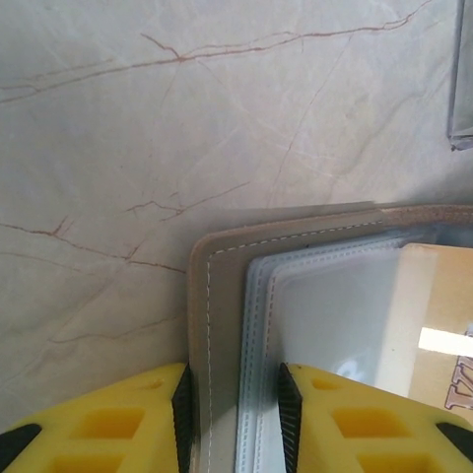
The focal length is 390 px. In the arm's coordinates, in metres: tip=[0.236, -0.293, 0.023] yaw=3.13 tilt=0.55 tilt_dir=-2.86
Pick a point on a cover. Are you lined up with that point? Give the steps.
Cover: pixel (221, 325)
Going straight down, the gripper lands at: (238, 384)
Offset right in the image ≈ -0.005 m
Offset up in the image ≈ 0.018 m
Image right, in the arm's axes = (cos(yaw), sin(yaw)) = (cos(3.13), sin(3.13)) = (-1.000, 0.012)
Image up, in the arm's axes = (-sin(yaw), cos(yaw)) = (-0.012, -1.000)
Move = offset right × image right + offset up × image up = -0.005 × (-1.000, 0.012) + 0.018 × (-0.012, -1.000) = (0.005, -0.018) m
New position = tip + move = (0.236, -0.293) + (0.005, -0.018) = (0.241, -0.311) m
Length of the move = √(0.005² + (-0.018)²) = 0.019 m
Lined up (within 0.02 m)? 0.019 < 0.02, so yes
